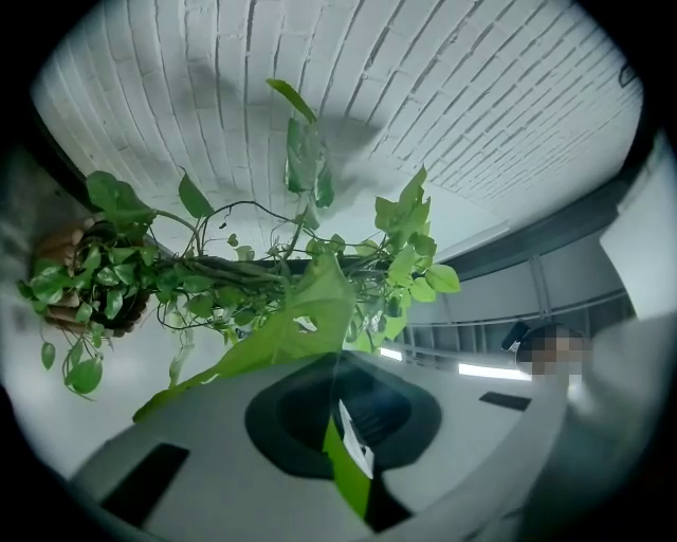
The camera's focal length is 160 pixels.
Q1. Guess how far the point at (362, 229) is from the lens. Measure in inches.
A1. 39.3

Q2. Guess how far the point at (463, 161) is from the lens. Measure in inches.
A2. 19.2

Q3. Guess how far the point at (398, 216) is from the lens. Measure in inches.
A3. 19.9

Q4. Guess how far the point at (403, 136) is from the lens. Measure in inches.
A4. 16.1

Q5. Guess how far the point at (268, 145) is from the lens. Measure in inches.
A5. 15.8

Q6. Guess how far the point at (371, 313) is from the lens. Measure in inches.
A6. 16.7

